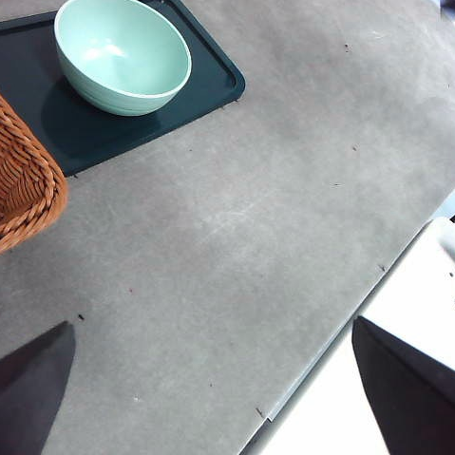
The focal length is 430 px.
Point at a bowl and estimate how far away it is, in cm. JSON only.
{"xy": [124, 56], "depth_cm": 44.0}
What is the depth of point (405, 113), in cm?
62.9
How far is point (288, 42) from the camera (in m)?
0.588
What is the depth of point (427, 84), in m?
0.696
